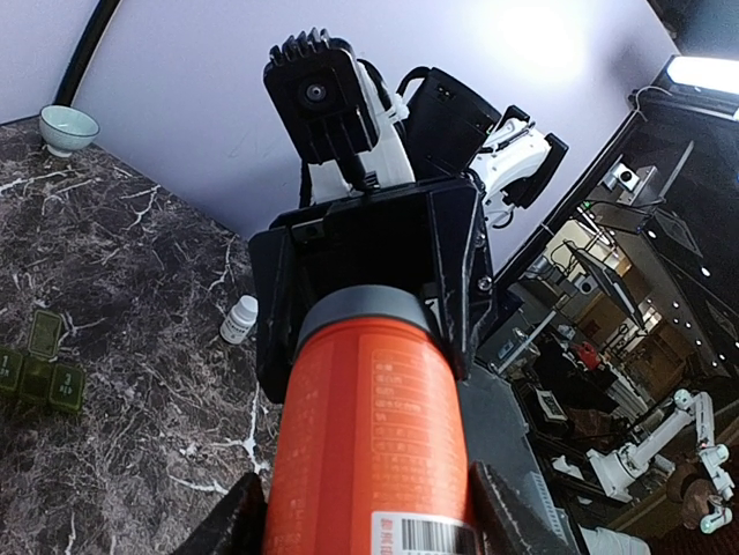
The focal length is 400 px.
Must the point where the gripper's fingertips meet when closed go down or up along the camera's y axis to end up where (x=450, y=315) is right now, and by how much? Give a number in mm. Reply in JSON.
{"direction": "up", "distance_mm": 43}

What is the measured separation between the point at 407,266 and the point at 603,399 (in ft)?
13.036

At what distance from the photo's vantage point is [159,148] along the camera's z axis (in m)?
0.695

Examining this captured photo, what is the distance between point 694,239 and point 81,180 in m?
5.677

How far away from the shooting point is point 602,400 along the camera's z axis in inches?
126.21

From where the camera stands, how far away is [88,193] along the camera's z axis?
1.618 feet

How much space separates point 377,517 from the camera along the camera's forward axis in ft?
0.213

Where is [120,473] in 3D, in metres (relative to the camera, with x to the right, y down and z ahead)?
(-0.197, 0.160, 0.258)

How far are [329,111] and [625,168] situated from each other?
2.718ft

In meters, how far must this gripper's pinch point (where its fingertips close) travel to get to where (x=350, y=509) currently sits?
0.028

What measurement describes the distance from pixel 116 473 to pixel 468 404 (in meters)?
0.648

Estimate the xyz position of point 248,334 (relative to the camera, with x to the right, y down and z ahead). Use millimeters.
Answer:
(-148, 74, 512)

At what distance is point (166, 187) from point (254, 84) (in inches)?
10.85

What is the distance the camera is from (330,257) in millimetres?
187

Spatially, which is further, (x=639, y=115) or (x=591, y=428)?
(x=591, y=428)

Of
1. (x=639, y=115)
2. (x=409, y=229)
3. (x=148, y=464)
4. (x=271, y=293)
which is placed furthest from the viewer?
(x=639, y=115)

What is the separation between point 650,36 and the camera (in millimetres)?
584

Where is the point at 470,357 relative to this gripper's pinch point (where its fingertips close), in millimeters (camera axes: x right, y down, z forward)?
(36, -27, 39)

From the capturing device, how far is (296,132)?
161mm

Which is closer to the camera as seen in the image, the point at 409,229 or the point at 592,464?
the point at 409,229

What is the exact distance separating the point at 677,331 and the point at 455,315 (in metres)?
5.716

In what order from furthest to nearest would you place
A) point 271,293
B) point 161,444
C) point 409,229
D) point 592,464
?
point 592,464 > point 161,444 > point 409,229 > point 271,293

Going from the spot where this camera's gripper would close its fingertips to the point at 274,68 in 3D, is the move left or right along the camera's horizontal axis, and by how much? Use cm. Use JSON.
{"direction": "left", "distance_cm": 3.6}

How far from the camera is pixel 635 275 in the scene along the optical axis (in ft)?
15.421

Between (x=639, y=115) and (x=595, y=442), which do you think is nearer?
(x=639, y=115)

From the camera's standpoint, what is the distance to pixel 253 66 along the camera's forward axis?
0.636 metres

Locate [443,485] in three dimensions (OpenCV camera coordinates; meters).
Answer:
(0.018, 0.043, 0.075)
